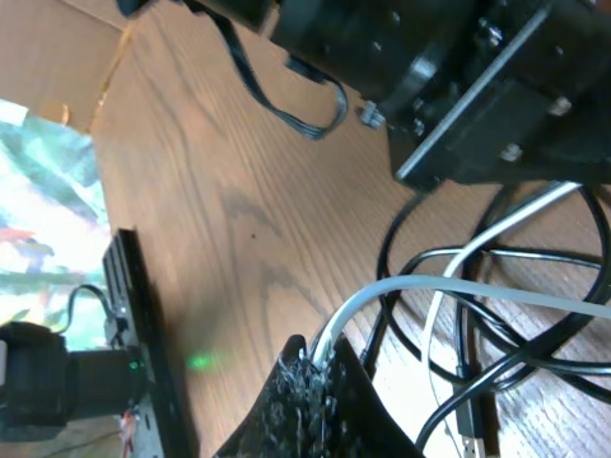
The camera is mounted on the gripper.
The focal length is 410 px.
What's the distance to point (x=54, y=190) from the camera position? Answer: Roughly 87.5 cm from the viewpoint.
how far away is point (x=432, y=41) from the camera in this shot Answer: 12.2 cm or so.
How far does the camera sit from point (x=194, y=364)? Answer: Estimated at 39.6 cm.
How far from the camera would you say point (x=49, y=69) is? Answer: Close to 70.8 cm.
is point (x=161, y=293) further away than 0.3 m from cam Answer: Yes.
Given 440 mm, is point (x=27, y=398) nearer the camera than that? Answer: Yes.
